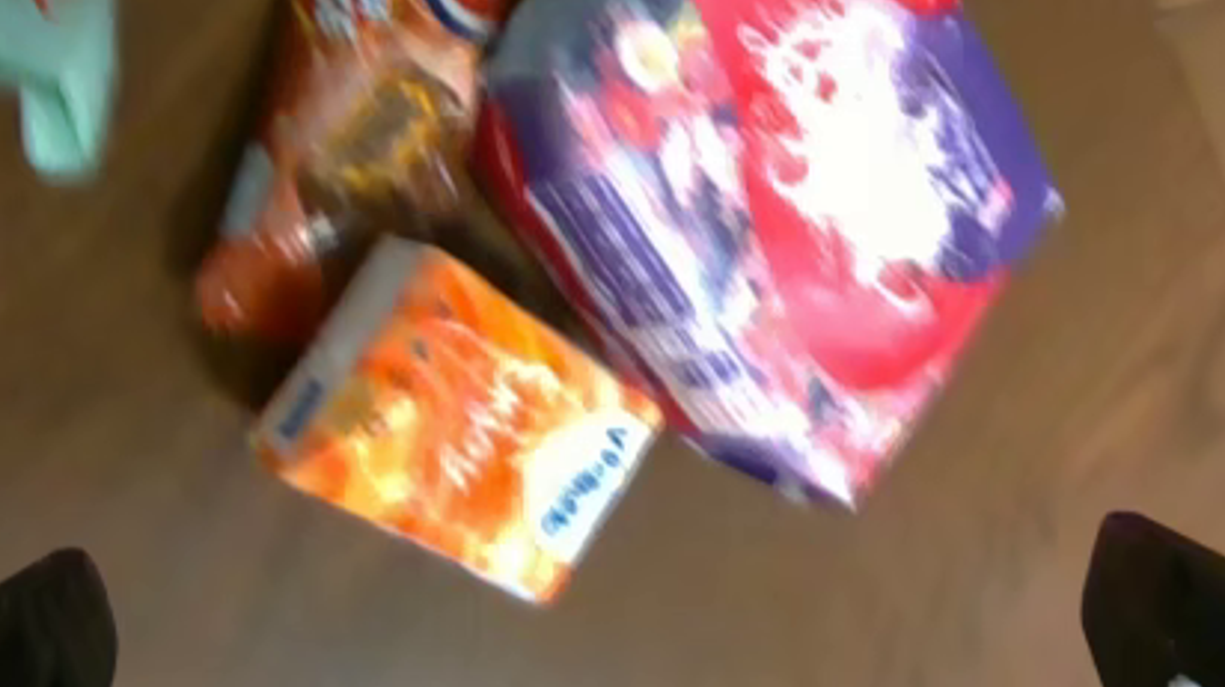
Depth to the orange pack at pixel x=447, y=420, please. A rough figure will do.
0.20 meters.
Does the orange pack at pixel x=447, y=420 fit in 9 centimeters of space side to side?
Yes.
